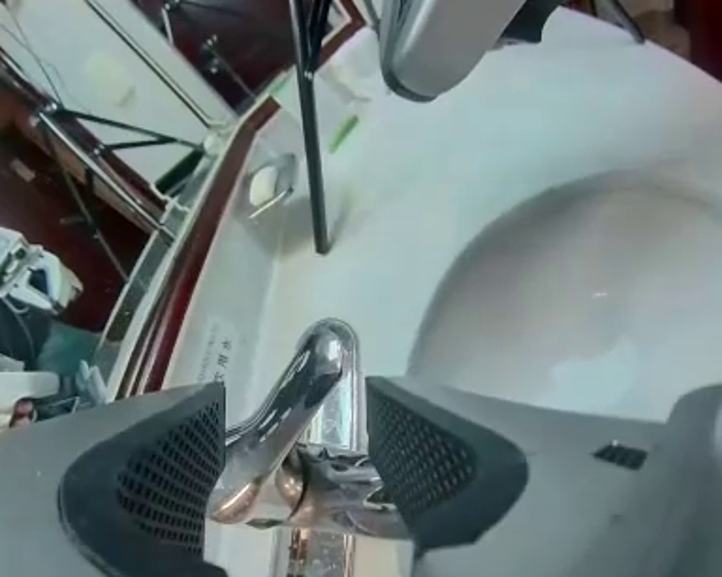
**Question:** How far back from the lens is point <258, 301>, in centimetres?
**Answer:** 31.8 centimetres.

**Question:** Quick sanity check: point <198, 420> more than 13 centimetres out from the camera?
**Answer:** No.

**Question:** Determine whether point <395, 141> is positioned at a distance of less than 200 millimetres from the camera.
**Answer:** No.

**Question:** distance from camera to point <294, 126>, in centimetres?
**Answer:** 41.5 centimetres.

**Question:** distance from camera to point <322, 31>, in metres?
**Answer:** 0.204 metres.

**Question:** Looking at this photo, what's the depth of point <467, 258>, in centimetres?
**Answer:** 25.3 centimetres.

